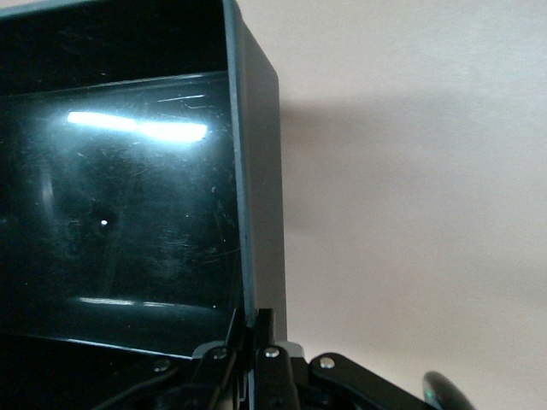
Is point column 152, row 371 more remote from the camera than the box at pixel column 255, row 180? Write 1 for yes and 0 for no.

0

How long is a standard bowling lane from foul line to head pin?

60 feet, about 18.3 metres

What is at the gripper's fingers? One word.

Bin

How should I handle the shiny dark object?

Grip it gently by one thin side wall and keep it level as you lift.

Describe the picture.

A glossy, scratched black open bin reflects a bright light on a plain beige surface, with black gripper parts at its lower edge.

